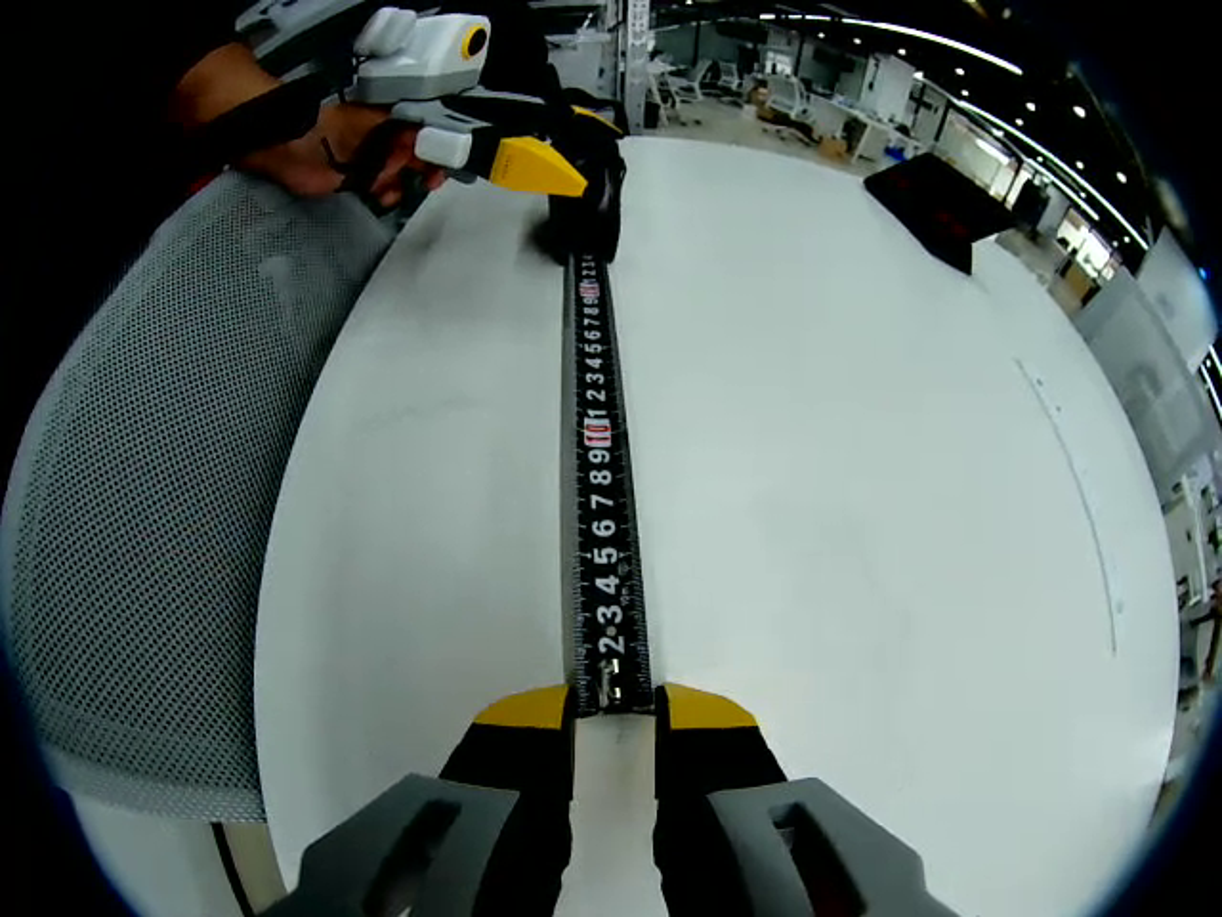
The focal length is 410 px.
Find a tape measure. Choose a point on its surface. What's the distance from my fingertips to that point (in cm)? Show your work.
Where the fingertips would meet: pixel (629, 669), depth: about 12.5 cm
Tape measure: pixel (608, 667), depth: about 11.0 cm
Ahead = object depth - fingertip depth = 11.0 - 12.5 = -1.5 cm
Right of the fingertips: about -0.7 cm
Down from the fingertips: about -0.8 cm
Straight-line distance = sqrt(ahead^2 + right^2 + down^2) = sqrt((-1.5)^2 + (-0.7)^2 + (-0.8)^2) = 1.8 cm
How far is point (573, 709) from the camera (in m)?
0.096
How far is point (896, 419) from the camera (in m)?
0.182
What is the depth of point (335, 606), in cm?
13.4
